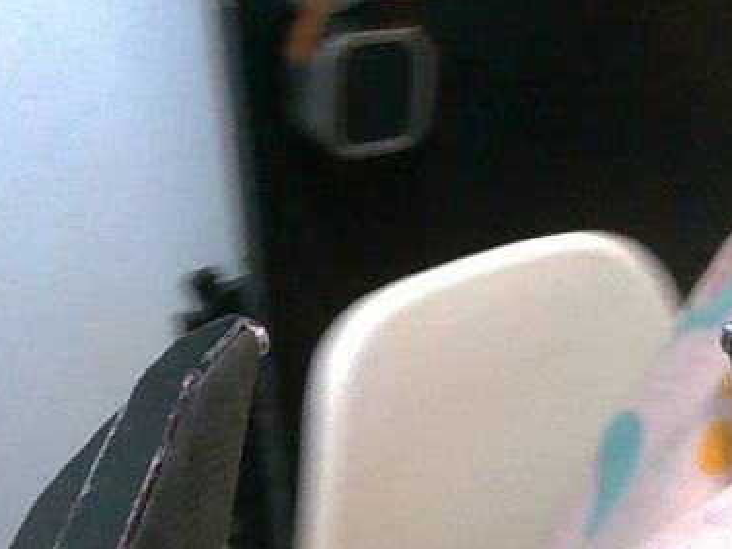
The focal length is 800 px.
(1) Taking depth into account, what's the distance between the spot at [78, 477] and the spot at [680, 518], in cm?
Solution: 9.2
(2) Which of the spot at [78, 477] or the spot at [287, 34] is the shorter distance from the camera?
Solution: spot at [78, 477]
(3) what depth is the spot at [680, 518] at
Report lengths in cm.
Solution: 12.5
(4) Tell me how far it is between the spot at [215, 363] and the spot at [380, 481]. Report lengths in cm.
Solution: 31.0
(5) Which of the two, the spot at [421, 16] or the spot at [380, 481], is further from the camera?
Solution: spot at [421, 16]
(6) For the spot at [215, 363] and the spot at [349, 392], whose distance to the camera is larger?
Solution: spot at [349, 392]
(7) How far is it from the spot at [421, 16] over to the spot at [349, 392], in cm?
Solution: 29.8
